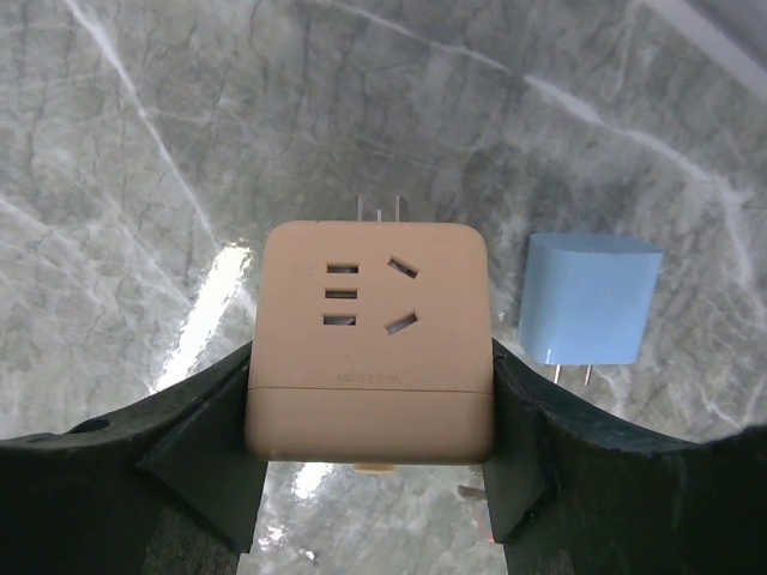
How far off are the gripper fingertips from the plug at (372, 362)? 4.6 cm.
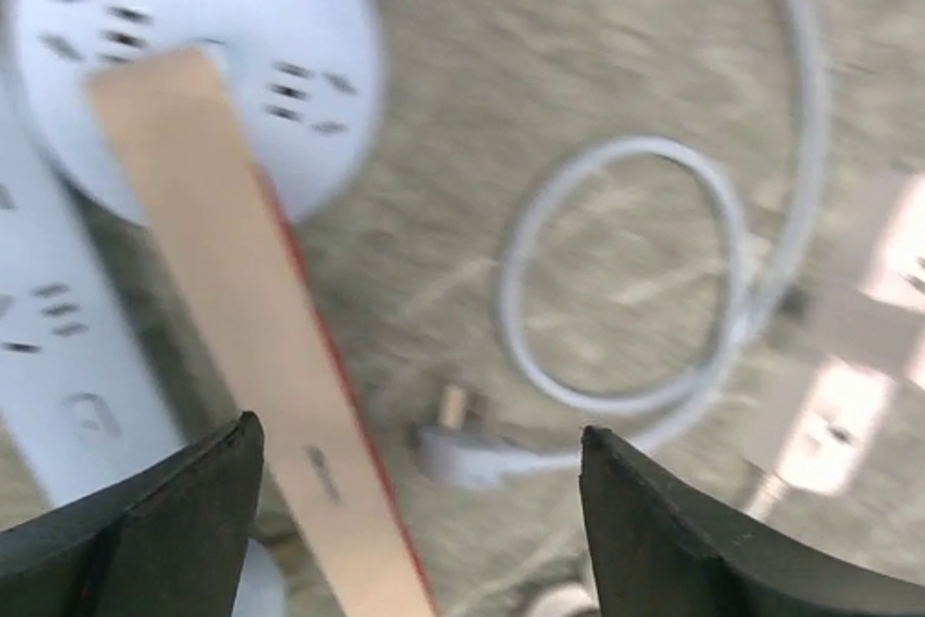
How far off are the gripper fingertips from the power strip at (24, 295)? 13.3 cm.
